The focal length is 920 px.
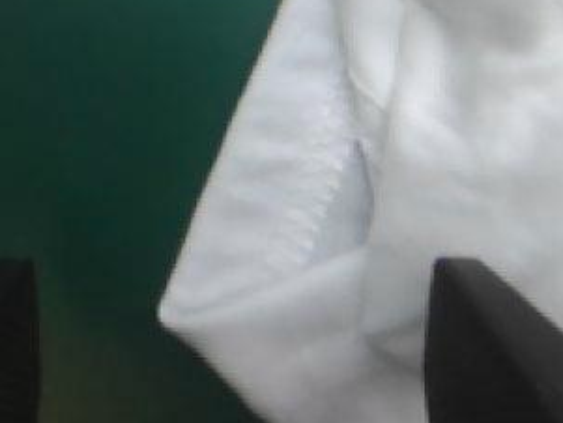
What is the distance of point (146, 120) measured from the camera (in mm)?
135

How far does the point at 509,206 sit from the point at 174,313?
0.169ft

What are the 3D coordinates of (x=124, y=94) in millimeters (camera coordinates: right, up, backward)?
(-23, 17, -134)

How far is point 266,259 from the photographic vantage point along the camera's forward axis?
5.50 inches

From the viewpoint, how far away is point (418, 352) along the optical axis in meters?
0.14

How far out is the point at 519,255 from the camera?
0.14 m

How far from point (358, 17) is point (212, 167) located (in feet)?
0.10

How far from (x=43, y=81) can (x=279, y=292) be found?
0.153ft

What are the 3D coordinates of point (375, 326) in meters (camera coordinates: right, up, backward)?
(0.014, -0.017, -0.141)

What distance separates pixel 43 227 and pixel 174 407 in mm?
34

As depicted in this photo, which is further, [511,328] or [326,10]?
[326,10]

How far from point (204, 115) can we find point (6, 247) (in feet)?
0.12

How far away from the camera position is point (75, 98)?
0.13 m

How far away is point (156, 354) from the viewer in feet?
0.47

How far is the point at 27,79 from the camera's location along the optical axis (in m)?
0.13

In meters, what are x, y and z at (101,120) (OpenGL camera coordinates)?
(-0.027, 0.013, -0.135)

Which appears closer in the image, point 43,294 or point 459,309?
point 459,309

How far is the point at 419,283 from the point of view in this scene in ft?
0.46

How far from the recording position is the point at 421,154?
136mm

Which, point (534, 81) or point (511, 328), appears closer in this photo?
point (511, 328)

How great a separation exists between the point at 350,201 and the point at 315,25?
2.7cm
